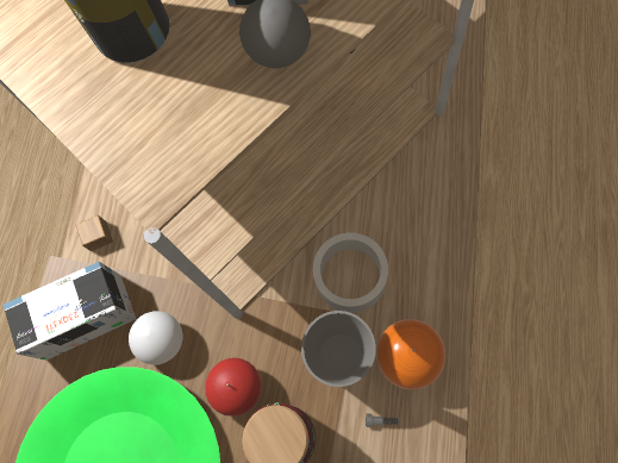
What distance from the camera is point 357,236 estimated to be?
83.5cm

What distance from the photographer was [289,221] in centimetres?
89.0

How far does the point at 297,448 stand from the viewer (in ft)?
2.38

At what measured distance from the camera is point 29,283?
5.631ft

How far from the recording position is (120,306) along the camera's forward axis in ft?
2.71

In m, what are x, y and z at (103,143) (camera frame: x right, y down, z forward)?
(-0.167, -0.072, 0.530)

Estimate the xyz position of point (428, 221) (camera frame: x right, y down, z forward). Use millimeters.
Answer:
(161, -13, 883)

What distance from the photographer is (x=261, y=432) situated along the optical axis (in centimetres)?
73.1

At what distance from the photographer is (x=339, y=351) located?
838 mm

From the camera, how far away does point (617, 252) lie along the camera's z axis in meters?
1.63

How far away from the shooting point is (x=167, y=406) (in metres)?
0.83

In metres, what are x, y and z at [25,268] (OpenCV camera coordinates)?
(-0.740, 0.095, 1.729)
